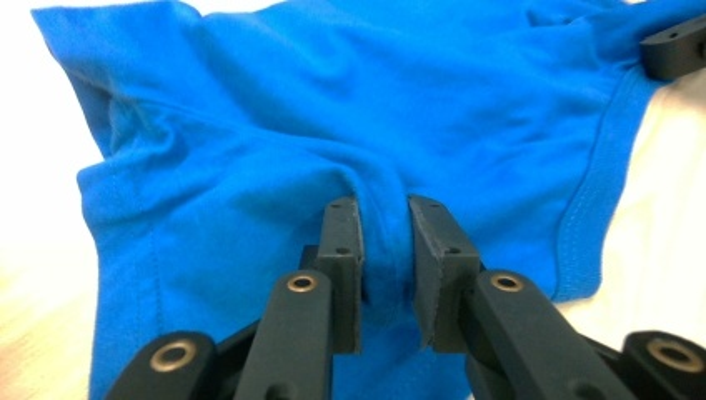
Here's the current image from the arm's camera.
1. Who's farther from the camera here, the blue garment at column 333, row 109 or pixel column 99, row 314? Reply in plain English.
It's the blue garment at column 333, row 109.
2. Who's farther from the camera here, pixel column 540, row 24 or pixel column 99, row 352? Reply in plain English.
It's pixel column 540, row 24.
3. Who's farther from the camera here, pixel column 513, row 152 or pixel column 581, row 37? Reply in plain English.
It's pixel column 581, row 37.
